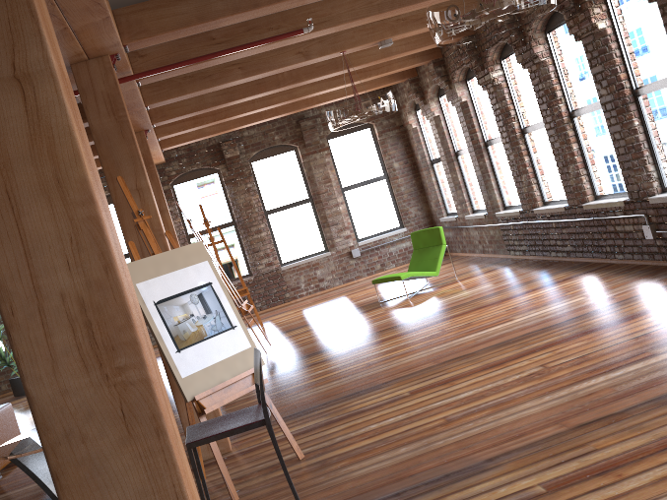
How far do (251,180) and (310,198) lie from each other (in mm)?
1142

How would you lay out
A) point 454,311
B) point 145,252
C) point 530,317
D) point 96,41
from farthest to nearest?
point 454,311, point 530,317, point 145,252, point 96,41

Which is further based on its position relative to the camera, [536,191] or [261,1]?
[536,191]

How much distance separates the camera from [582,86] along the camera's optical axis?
31.1 feet

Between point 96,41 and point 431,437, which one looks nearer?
point 431,437

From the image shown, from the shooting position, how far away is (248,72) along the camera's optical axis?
9453 mm

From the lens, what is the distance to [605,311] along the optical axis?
737cm

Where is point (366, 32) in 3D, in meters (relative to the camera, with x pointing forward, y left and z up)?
(9.66, -0.37, 2.43)

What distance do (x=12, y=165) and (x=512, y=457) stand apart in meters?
3.33

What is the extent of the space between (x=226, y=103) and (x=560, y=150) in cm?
412

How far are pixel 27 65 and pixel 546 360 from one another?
5016 millimetres

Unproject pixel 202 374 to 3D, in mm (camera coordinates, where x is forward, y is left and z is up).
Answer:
(5525, 825, -783)

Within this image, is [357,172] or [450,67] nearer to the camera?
[450,67]

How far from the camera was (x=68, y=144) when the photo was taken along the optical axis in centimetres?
209

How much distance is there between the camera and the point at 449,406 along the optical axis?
596cm

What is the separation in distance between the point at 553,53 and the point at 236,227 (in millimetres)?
7607

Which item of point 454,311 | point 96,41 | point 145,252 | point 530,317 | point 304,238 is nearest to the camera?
point 96,41

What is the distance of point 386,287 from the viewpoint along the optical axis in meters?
13.8

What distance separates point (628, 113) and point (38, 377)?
7.52 meters

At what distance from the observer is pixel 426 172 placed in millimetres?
15826

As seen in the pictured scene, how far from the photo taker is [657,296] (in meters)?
7.32

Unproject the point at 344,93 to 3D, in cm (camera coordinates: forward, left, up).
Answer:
(1408, -18, 254)

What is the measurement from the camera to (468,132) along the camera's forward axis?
12.9 m
